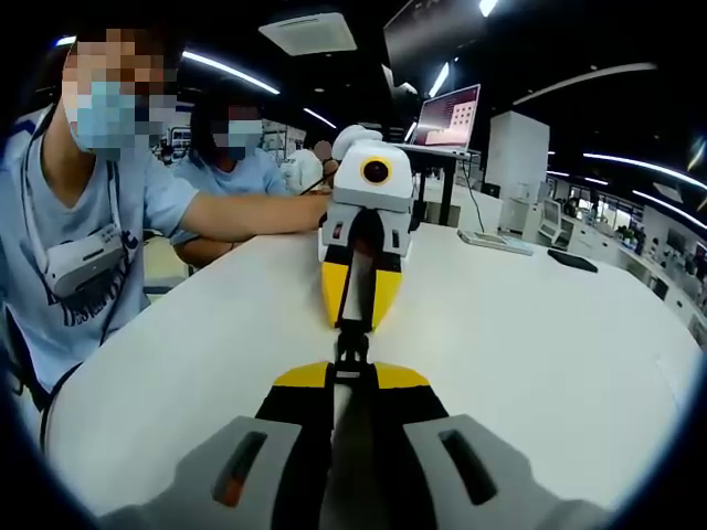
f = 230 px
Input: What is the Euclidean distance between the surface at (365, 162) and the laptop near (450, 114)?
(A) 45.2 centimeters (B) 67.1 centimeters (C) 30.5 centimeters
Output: B
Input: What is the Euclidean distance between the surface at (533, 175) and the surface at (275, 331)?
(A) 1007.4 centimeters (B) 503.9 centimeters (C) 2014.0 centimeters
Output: B
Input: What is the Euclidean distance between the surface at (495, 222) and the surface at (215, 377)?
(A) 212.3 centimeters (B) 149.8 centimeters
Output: A
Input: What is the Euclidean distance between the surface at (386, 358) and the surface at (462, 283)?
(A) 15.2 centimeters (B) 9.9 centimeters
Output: A
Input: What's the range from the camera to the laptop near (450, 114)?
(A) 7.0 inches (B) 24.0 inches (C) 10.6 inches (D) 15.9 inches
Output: B
